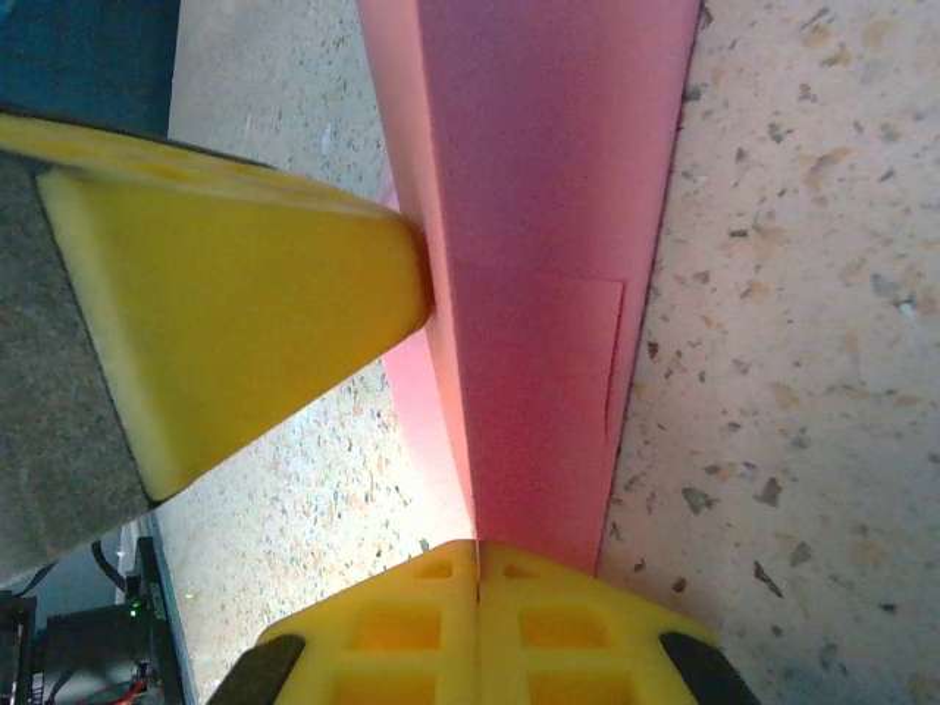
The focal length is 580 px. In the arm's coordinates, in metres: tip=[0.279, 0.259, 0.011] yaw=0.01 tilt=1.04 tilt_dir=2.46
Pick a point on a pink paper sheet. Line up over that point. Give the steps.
Pink paper sheet: pixel (530, 113)
Spot straight below the gripper: (531, 562)
Error right in the image ≈ 0.020 m
Error up in the image ≈ 0.068 m
Image right, in the arm's axes = (cos(yaw), sin(yaw)) = (cos(0.01), sin(0.01)) = (1.000, 0.010)
Image up, in the arm's axes = (-sin(yaw), cos(yaw)) = (-0.010, 1.000)
Move = error right * image right + error up * image up = 0.020 * (1.000, 0.010) + 0.068 * (-0.010, 1.000) = (0.019, 0.068) m
Goal = tip + move = (0.279, 0.259) + (0.019, 0.068) = (0.298, 0.327) m
Distance to move = sqrt(0.019^2 + 0.068^2) = 0.071 m
Already lined up (within 0.02 m)? 0.071 >= 0.02, so no
